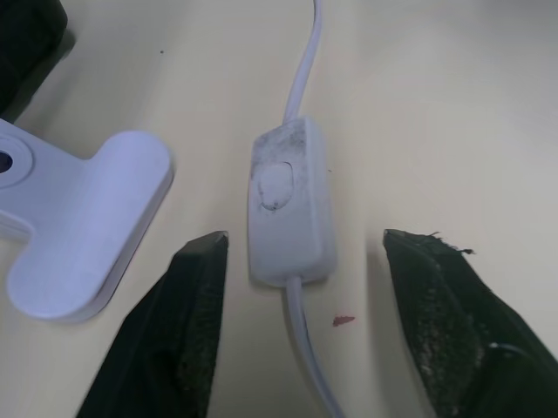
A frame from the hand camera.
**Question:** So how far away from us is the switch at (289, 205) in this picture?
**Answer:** approx. 10.4 cm

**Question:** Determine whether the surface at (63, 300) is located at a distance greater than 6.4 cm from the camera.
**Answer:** yes

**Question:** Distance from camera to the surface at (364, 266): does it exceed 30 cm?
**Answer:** no

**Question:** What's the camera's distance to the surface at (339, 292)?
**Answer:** approx. 10.9 cm

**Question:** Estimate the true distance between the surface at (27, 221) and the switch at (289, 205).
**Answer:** approx. 8.7 cm

